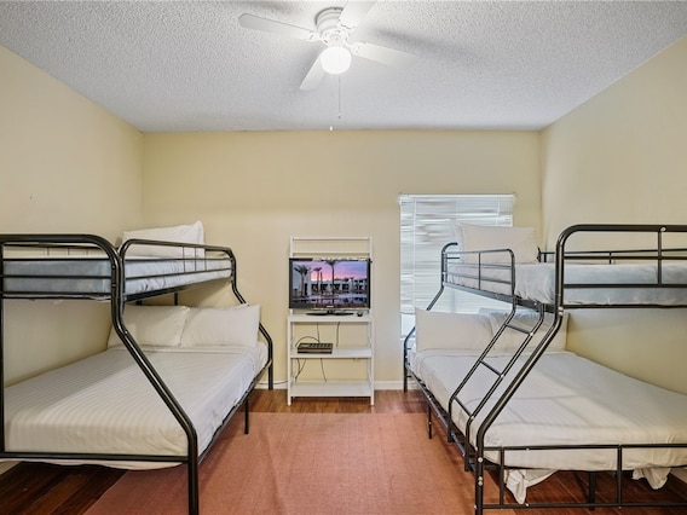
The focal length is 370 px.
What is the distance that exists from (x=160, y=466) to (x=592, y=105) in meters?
3.52

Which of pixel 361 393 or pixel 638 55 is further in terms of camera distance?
pixel 361 393

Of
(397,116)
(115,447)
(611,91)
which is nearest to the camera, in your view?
(115,447)

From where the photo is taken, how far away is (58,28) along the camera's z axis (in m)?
1.93

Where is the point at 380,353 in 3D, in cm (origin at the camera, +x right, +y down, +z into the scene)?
(35, 91, 353)

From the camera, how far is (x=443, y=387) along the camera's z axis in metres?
2.21

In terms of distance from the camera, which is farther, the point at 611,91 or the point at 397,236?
the point at 397,236

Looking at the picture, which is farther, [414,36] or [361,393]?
[361,393]

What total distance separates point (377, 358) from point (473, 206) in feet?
5.58

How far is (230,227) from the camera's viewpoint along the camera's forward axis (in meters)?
3.52

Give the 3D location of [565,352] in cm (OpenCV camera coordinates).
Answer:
(173, 74, 292)

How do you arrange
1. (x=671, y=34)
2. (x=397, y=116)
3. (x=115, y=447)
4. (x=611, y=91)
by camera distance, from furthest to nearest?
1. (x=397, y=116)
2. (x=611, y=91)
3. (x=671, y=34)
4. (x=115, y=447)

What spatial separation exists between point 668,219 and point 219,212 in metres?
3.33

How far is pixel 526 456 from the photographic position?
158cm

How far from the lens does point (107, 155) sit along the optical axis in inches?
119

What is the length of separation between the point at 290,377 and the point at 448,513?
169 cm

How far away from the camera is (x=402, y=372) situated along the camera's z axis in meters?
3.53

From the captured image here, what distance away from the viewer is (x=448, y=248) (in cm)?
351

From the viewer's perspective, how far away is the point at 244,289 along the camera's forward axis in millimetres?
3507

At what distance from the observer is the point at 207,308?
3094mm

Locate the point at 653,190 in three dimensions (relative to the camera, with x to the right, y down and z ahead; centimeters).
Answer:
(187, -41, 228)

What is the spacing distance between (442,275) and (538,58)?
179 centimetres

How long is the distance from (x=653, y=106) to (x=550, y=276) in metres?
1.54
